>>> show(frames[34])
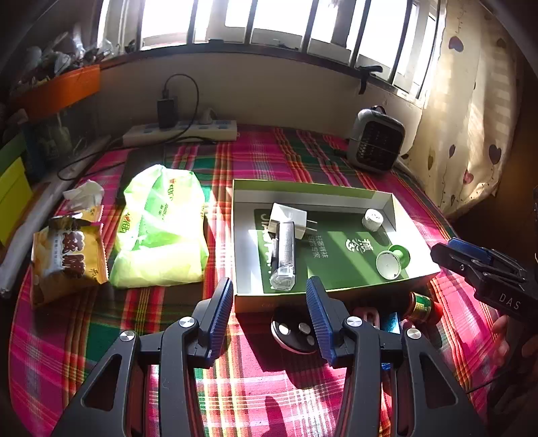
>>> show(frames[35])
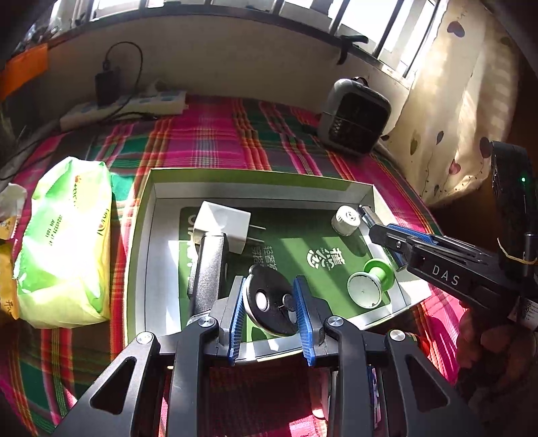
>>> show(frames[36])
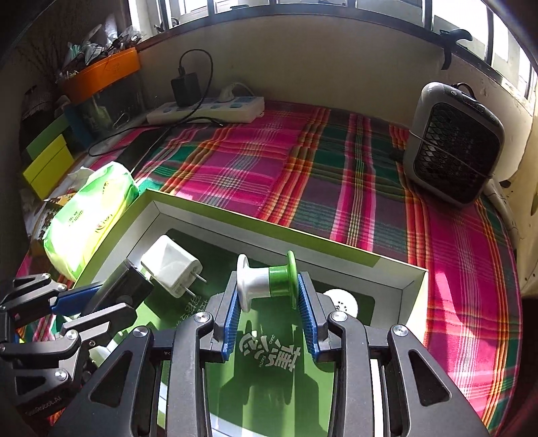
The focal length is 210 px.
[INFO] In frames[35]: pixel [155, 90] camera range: 28 cm
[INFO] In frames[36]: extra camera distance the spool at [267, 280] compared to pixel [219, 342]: 3 cm
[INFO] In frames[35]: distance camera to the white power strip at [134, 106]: 25 cm
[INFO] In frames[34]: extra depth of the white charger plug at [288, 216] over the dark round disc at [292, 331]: 9 cm
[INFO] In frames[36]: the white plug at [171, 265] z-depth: 14 cm
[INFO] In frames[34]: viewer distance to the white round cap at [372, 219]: 25 cm
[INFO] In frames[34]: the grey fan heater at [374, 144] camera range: 36 cm
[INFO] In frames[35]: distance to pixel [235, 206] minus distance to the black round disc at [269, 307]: 9 cm
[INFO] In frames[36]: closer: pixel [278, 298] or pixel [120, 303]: pixel [120, 303]
